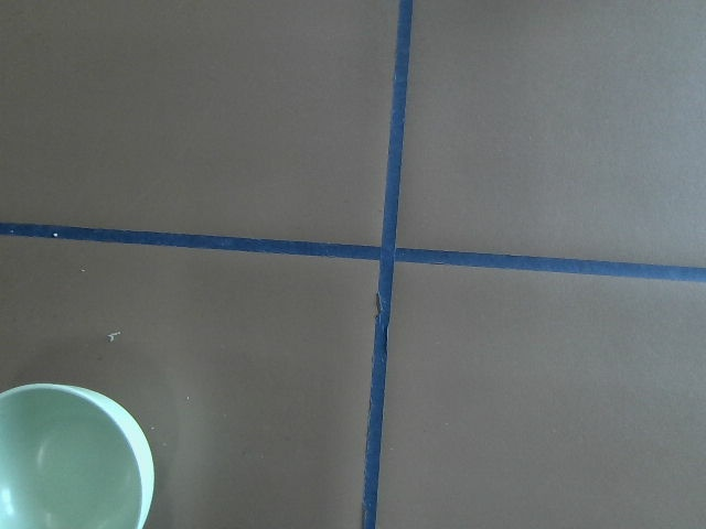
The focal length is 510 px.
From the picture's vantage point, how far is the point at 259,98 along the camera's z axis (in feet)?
1.261

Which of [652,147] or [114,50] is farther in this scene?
[114,50]

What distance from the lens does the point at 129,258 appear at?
0.384 metres

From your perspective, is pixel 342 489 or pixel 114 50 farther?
pixel 114 50

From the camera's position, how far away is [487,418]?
0.363 metres

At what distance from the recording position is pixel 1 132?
1.294 ft

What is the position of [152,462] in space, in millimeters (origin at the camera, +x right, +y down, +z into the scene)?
(-138, 137, 349)

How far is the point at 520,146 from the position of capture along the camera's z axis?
1.220 ft

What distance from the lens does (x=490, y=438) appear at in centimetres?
36.2

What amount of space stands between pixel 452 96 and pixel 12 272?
1.175ft

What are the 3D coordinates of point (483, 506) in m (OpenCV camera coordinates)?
(0.091, 0.172, 0.360)

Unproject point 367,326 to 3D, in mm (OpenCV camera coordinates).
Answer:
(10, 47, 371)

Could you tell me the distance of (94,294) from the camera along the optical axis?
1.258 ft

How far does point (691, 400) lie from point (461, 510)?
7.03 inches

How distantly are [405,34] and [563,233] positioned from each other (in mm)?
187

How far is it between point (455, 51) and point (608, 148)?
132 millimetres

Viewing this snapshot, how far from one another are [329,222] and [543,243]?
0.510 ft

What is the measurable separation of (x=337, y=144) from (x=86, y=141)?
0.192 meters

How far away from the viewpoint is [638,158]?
0.367 metres

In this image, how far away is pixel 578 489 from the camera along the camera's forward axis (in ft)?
1.171

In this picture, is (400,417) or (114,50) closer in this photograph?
(400,417)
